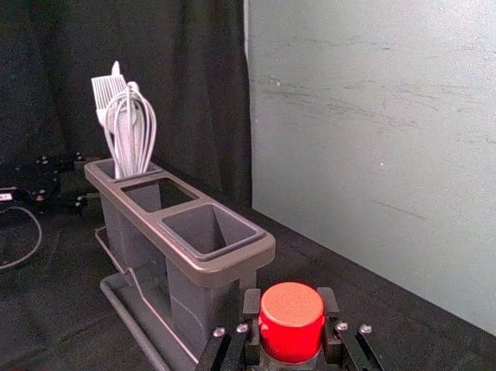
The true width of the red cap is 27 mm.
